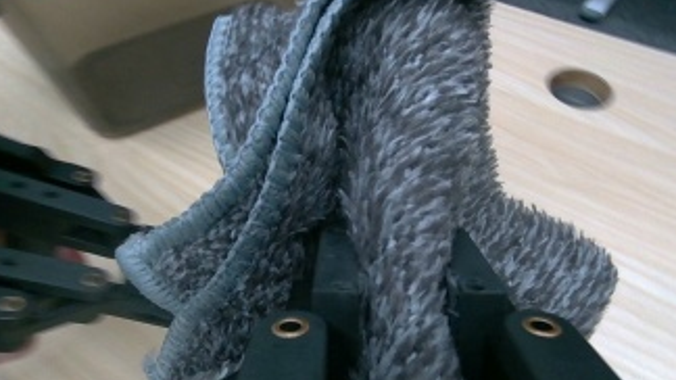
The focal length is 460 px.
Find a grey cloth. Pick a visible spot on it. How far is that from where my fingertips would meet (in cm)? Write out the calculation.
Where the fingertips would meet: at (385, 251), depth ≈ 11.2 cm
Grey cloth: at (409, 163), depth ≈ 8.6 cm
Forward = object depth - fingertip depth = 8.6 - 11.2 = -2.6 cm
Right of the fingertips ≈ 0.3 cm
Down from the fingertips ≈ -1.8 cm
Straight-line distance = sqrt(forward^2 + right^2 + down^2) = sqrt((-2.6)^2 + 0.3^2 + (-1.8)^2) = 3.2 cm
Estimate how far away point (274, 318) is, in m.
0.073
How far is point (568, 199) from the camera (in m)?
0.296
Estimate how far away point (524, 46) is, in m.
0.389
